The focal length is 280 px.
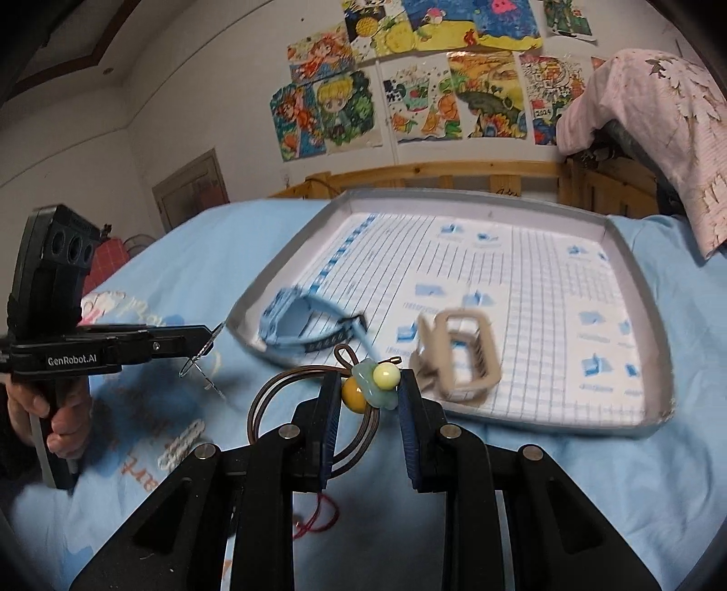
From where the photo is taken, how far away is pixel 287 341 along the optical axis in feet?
0.653

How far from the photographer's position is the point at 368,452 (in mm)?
149

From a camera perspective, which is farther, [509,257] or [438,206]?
[438,206]

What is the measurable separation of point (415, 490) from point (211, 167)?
1794mm

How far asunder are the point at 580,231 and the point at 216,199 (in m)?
1.792

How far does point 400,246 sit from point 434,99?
2.982 feet

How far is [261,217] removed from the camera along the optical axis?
36.4cm

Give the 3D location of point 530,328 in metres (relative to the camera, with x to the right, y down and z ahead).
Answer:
(0.125, 0.016, 0.186)

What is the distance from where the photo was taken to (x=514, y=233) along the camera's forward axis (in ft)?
0.896

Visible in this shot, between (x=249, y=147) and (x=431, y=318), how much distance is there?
56.65 inches

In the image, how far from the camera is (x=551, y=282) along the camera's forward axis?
0.213 metres

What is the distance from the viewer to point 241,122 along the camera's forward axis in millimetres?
1105

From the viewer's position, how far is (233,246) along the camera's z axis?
12.92 inches

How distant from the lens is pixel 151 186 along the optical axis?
5.279 ft

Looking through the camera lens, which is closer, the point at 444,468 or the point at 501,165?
the point at 444,468

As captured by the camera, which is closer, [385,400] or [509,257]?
[385,400]

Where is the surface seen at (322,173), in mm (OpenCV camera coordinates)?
(-187, -574, 1098)

